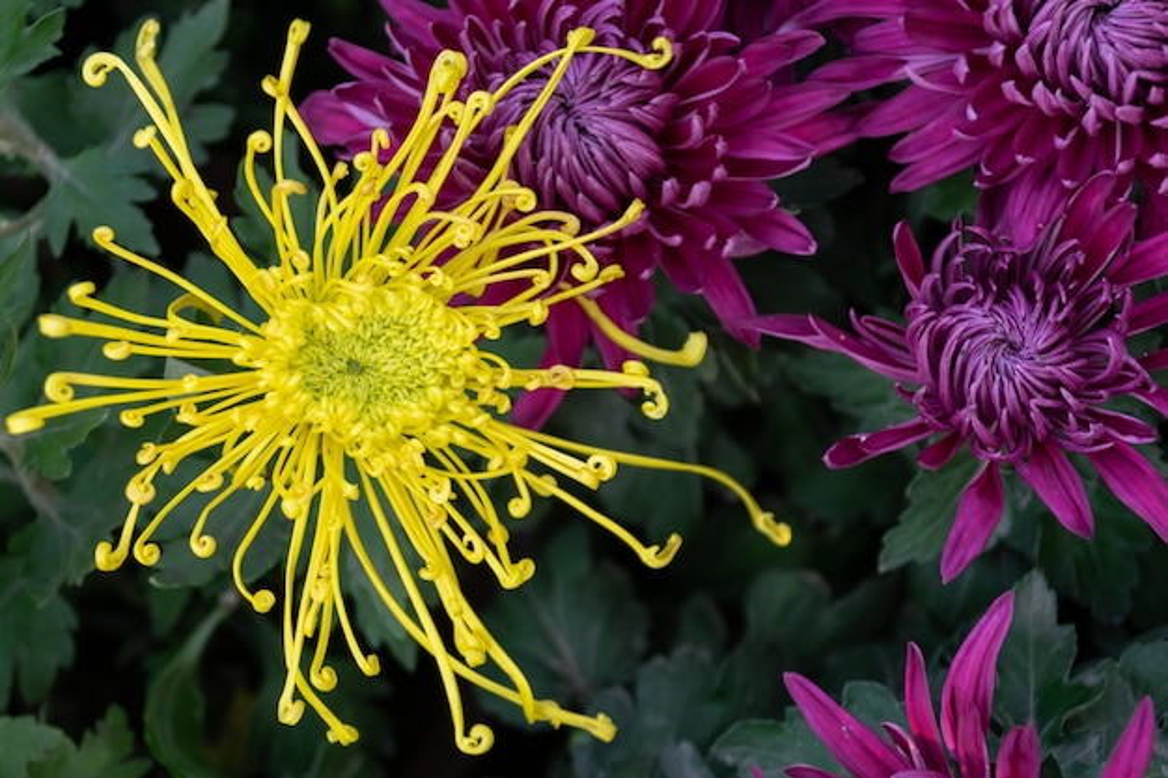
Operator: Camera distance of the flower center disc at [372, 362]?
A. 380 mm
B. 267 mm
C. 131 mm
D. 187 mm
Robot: A
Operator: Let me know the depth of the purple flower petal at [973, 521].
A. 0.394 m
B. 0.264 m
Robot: A
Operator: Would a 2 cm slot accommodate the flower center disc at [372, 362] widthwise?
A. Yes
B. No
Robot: B
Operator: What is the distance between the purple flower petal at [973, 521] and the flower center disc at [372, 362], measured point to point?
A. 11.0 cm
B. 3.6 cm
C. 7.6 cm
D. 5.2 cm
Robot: A
